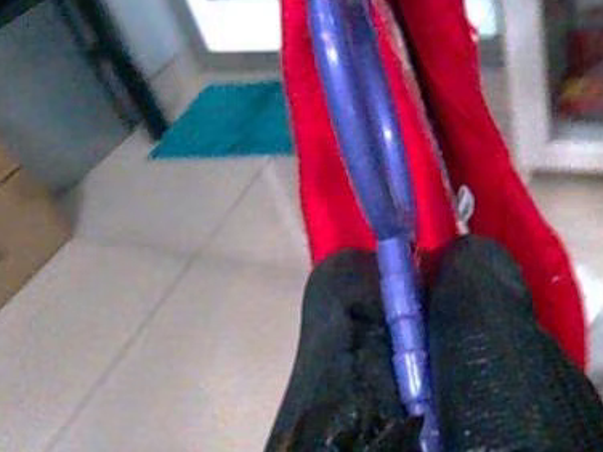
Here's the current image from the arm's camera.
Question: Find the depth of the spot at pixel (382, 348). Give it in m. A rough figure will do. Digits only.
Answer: 0.07

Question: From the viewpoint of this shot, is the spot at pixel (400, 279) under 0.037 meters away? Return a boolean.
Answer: false

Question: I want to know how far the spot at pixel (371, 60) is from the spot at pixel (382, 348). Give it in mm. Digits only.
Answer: 42

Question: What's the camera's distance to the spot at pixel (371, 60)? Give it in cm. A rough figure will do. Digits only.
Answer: 9

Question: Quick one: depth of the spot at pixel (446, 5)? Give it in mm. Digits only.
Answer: 130

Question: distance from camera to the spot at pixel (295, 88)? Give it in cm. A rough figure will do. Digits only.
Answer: 11

